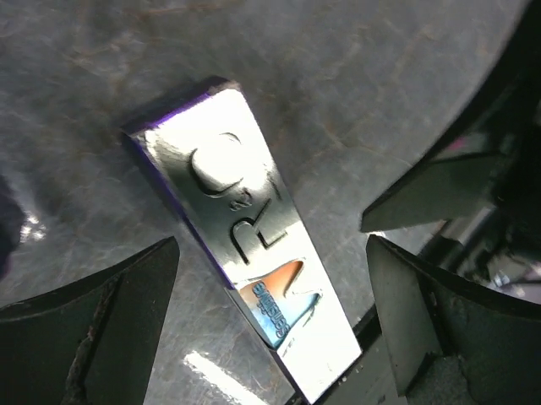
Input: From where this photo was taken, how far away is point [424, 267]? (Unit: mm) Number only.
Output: 105
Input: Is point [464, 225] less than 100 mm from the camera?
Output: No
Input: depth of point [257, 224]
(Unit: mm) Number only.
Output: 155
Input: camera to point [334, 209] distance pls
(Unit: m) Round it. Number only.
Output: 0.23
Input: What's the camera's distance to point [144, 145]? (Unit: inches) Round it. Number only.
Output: 5
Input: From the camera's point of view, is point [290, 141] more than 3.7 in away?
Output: Yes
